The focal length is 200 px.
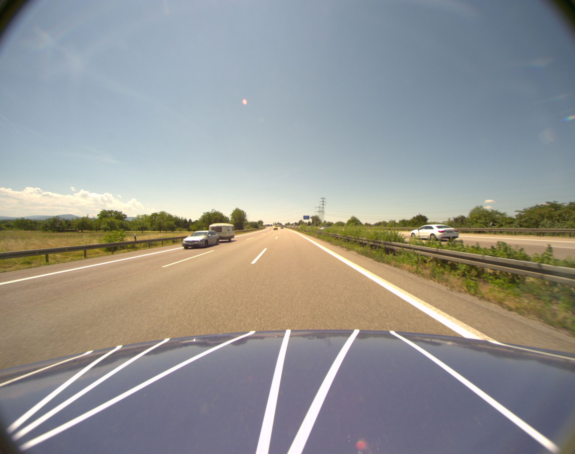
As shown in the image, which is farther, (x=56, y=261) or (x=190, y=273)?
(x=56, y=261)

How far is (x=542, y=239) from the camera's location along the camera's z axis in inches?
644

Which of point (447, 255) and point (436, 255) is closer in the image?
point (447, 255)

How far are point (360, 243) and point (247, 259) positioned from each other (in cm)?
729

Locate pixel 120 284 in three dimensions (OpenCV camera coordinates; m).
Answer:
(-5.40, 1.76, 6.49)

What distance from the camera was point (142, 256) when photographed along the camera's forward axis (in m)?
13.5

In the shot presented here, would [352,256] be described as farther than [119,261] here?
No

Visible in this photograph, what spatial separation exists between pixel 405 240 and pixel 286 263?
555 centimetres

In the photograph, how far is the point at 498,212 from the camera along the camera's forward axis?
26826 millimetres

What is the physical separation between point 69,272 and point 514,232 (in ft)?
123

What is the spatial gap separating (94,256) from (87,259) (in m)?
1.78

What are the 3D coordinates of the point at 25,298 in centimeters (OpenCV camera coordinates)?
(-698, 183, 536)

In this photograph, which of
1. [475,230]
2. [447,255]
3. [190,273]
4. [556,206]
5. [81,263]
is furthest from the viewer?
[556,206]

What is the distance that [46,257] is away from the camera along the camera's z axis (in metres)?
10.6

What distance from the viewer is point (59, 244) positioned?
14.8 meters

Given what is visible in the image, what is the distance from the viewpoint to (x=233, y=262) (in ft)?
32.0

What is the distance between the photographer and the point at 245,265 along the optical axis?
8.77 meters

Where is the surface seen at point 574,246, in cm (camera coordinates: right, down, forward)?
(1732, 105, 1225)

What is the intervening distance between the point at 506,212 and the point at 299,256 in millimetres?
31553

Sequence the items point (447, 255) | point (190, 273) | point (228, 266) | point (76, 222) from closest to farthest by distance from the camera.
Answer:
point (447, 255) → point (190, 273) → point (228, 266) → point (76, 222)

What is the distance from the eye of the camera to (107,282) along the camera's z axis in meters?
6.72

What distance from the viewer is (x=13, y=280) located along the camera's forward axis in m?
7.63

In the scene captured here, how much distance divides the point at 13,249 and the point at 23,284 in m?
7.68
